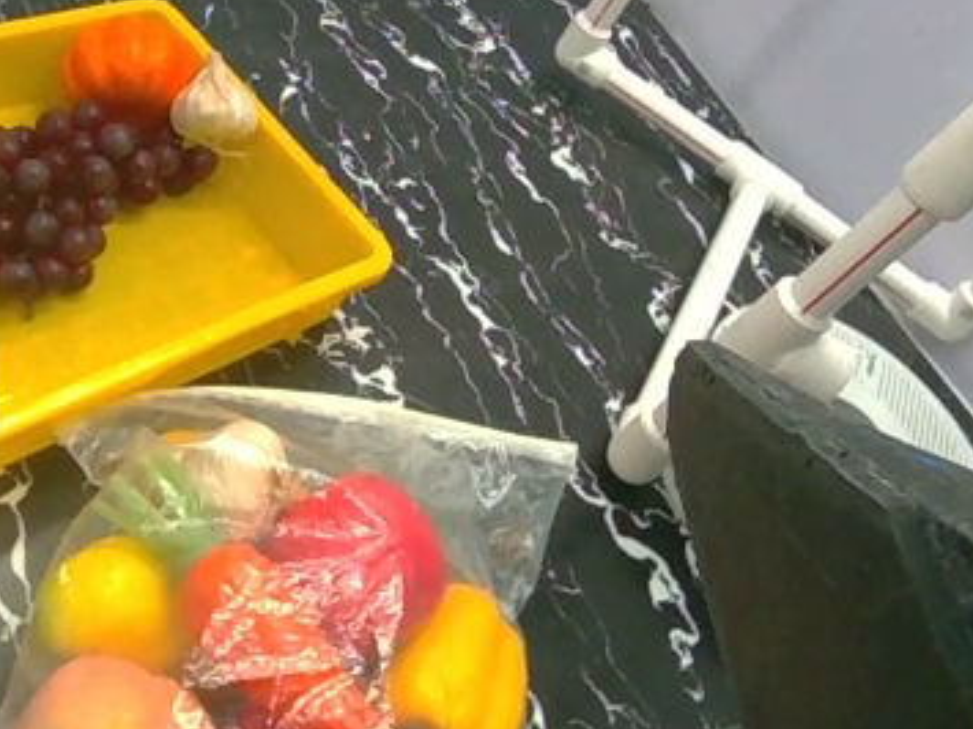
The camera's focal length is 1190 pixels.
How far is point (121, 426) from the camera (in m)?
0.541
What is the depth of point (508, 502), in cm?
58.2
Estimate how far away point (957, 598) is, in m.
0.080
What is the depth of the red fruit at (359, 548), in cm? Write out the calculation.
True span ≈ 6.7 cm
Edge pixels: (316, 492), (415, 623)
Apparent span = sqrt((415 - 316)^2 + (623 - 492)^2) = 164 px
Distance from the camera = focal length * true span / apparent span = 1190 * 6.7 / 164 = 48.6 cm
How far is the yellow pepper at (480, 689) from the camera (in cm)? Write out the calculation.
True span ≈ 6.2 cm
Edge pixels: (416, 634), (522, 726)
Apparent span = sqrt((522 - 416)^2 + (726 - 634)^2) = 140 px
Distance from the camera = focal length * true span / apparent span = 1190 * 6.2 / 140 = 52.7 cm
